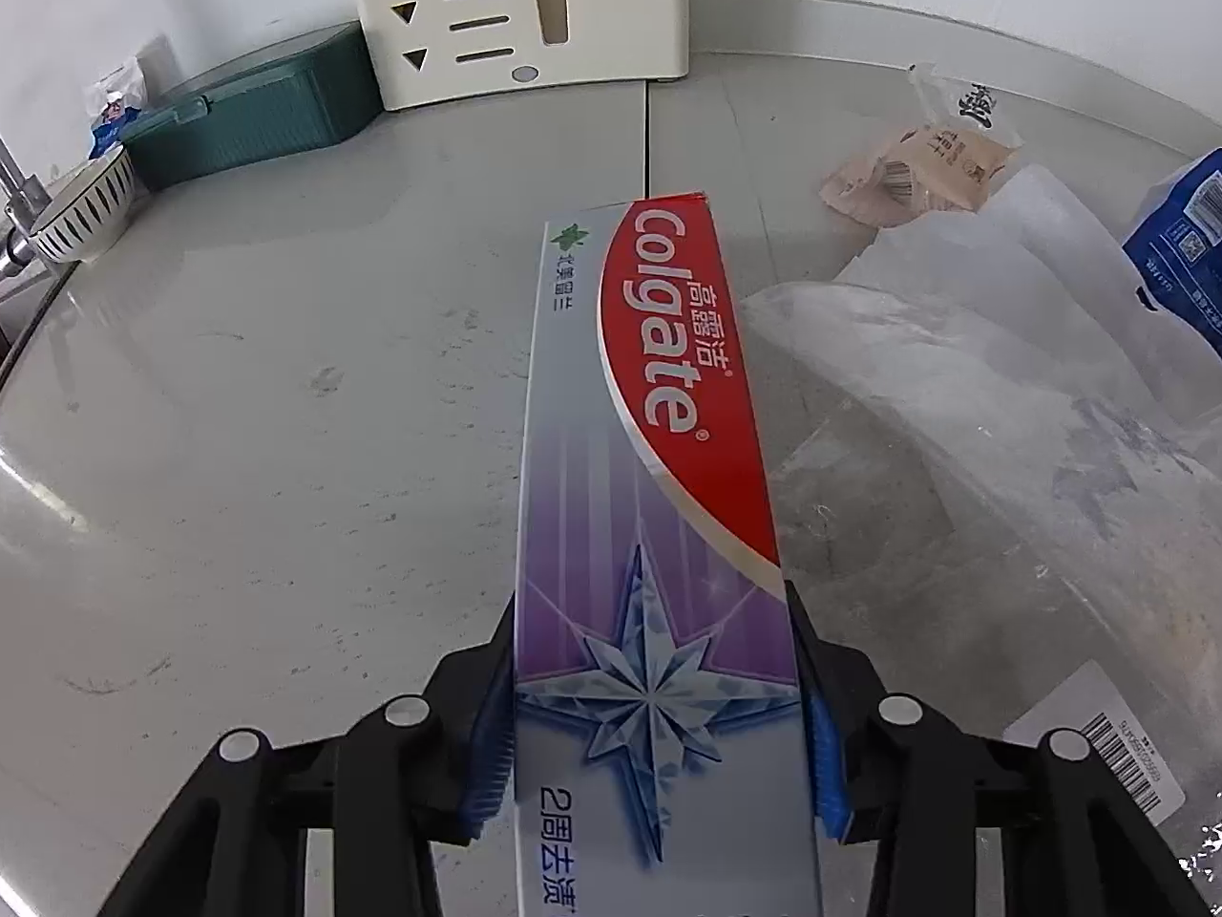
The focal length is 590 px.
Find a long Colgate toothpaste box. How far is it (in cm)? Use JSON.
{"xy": [668, 885], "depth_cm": 7.1}
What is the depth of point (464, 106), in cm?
32.4
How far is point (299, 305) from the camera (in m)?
0.226
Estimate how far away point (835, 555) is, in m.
0.160
